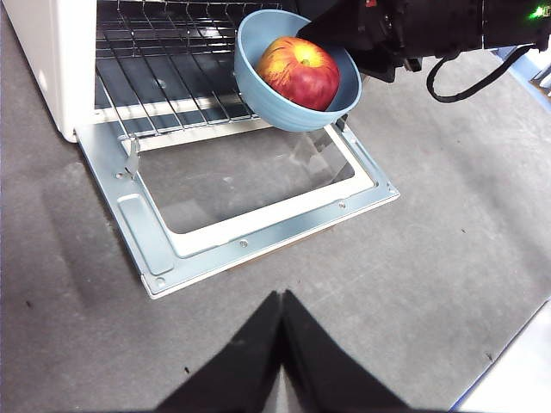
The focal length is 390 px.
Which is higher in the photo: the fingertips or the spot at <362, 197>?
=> the spot at <362, 197>
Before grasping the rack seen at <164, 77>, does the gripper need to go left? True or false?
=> true
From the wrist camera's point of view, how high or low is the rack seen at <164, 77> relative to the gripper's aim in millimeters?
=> up: 54
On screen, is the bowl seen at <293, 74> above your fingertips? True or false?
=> true
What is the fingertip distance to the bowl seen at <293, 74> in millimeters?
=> 261
